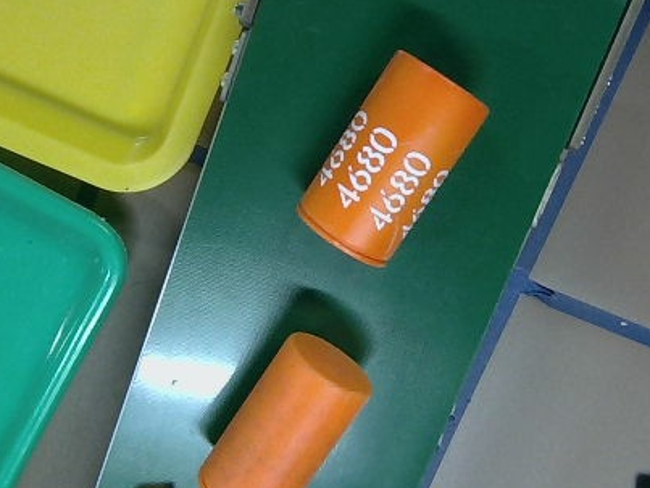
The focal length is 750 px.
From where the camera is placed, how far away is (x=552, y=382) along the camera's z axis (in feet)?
1.428

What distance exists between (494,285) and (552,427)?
14.0cm

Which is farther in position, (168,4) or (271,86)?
(168,4)

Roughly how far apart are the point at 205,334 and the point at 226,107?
0.107m

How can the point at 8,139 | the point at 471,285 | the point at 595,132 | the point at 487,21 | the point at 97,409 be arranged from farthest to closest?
the point at 97,409 > the point at 595,132 > the point at 8,139 > the point at 471,285 > the point at 487,21

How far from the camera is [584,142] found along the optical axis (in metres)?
0.403

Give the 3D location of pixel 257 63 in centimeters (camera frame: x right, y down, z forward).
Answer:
(-3.0, -8.0, 32.9)

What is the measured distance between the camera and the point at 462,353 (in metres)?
0.357

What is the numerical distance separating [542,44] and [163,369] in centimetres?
23.0

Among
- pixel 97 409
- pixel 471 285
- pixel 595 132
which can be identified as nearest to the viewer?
pixel 471 285

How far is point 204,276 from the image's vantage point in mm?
351

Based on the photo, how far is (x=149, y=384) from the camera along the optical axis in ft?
1.195

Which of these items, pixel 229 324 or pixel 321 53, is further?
pixel 229 324

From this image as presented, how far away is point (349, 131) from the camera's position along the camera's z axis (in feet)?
1.025

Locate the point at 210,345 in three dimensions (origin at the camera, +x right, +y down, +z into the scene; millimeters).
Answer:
(-54, 48, 360)

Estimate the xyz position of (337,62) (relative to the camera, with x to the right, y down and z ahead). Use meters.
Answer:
(0.006, -0.080, 0.329)

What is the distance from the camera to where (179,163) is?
377 mm

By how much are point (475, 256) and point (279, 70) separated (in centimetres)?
12.3

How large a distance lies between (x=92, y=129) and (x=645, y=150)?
296 millimetres

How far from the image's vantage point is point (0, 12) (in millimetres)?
386

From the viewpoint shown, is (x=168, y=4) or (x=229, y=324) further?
(x=168, y=4)

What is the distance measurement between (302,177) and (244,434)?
4.65 inches

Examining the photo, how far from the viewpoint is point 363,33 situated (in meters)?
0.326
